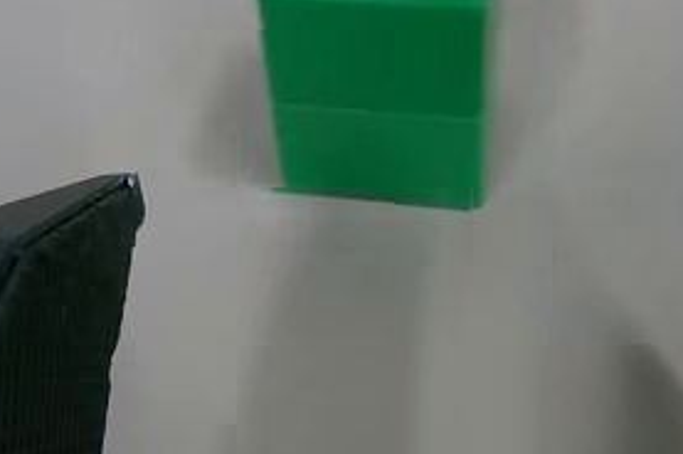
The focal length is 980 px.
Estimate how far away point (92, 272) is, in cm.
8.7
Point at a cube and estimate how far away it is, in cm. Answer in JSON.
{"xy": [383, 38], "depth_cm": 13.2}
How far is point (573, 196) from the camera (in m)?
0.153
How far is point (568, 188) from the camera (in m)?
0.154
